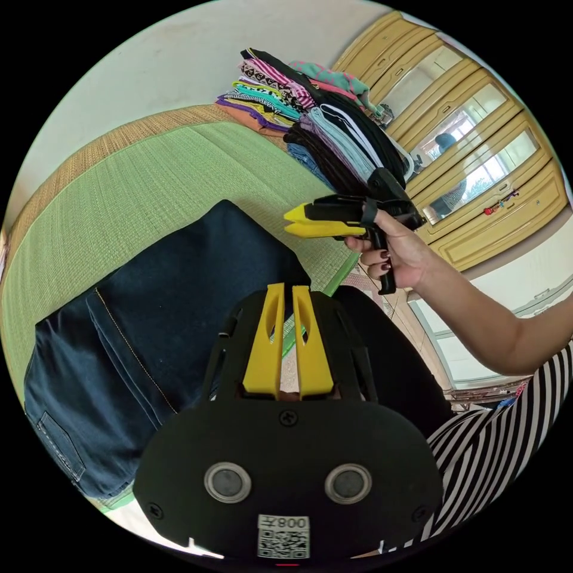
how far away is the surface at 403,294 from the camera in this shot
I need it in centimeters.
approximately 165.0 centimeters
What's the spatial distance between the surface at 430,220 and the surface at 230,379? I need it in centimeters.
approximately 186.9 centimeters
The surface at 430,220 is how far from the camera? I need it in centimeters.
approximately 116.5 centimeters
Which lies at a shorter distance from the camera: the surface at 347,184 or the surface at 244,376?
the surface at 244,376
